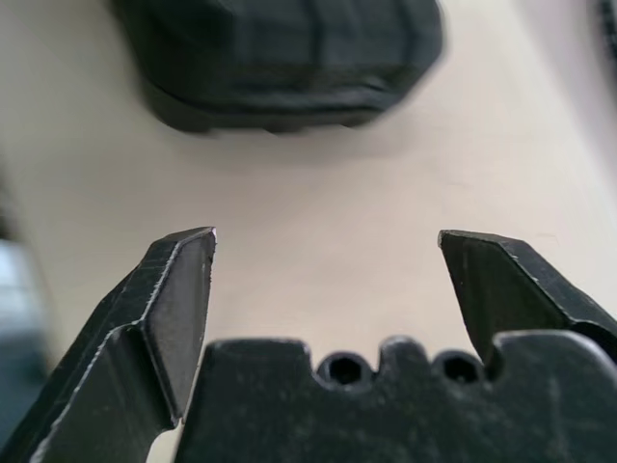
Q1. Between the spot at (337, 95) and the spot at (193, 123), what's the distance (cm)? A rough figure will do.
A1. 7 cm.

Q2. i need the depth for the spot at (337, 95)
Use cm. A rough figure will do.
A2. 17 cm.

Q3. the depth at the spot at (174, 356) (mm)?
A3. 68 mm.

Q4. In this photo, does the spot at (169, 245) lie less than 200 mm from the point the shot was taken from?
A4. Yes.

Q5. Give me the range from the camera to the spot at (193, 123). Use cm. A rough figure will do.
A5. 17 cm.

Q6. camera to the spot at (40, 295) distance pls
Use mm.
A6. 127 mm.

